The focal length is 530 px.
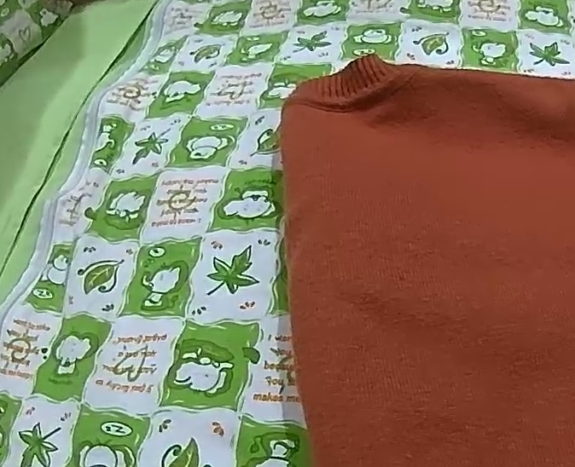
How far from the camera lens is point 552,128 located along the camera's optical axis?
0.238 m

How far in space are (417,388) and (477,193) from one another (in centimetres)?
10.0

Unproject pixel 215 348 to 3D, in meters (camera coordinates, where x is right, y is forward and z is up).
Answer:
(-0.033, 0.232, -0.051)

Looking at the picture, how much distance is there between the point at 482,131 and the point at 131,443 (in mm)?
220

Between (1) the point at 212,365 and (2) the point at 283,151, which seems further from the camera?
(2) the point at 283,151

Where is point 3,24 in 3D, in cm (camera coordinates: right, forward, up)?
(-28.9, 44.6, 22.5)

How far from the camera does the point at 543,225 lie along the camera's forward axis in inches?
8.06

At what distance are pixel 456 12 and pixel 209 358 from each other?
0.290m

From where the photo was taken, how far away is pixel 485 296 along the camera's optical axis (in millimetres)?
185

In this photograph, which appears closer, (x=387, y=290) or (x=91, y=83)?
(x=387, y=290)

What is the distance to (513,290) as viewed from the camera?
185 millimetres

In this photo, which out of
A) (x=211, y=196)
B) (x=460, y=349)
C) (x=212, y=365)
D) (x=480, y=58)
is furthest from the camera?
(x=480, y=58)

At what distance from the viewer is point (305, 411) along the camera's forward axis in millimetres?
171

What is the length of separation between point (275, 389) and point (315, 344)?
0.041m

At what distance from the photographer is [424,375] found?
16.7 cm

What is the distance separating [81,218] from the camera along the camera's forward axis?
304mm

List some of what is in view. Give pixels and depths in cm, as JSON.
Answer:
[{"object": "green-and-white cartoon-print bedsheet", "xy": [128, 301], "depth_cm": 26.1}, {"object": "rectangle", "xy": [538, 336], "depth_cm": 16.9}]

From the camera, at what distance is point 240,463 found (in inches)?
7.67
